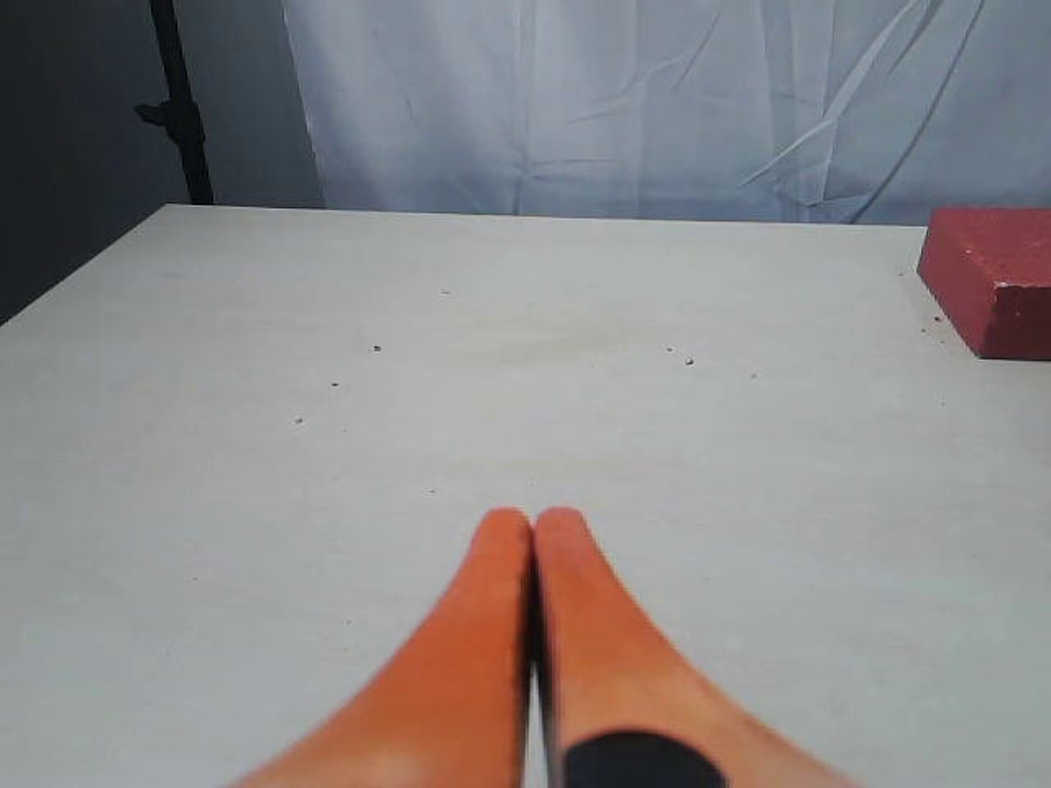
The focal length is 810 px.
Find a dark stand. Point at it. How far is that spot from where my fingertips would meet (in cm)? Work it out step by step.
Where the fingertips would meet: pixel (534, 572), depth ≈ 12.0 cm
Dark stand: pixel (178, 107), depth ≈ 70.8 cm
Ahead = object depth - fingertip depth = 70.8 - 12.0 = 58.8 cm
Right of the fingertips ≈ -30.1 cm
Down from the fingertips ≈ -24.9 cm
Distance = sqrt(ahead^2 + right^2 + down^2) = sqrt(58.8^2 + (-30.1)^2 + (-24.9)^2) = 70.6 cm
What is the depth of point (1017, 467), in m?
0.402
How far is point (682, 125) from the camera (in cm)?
67.3
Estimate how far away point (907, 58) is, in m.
0.619
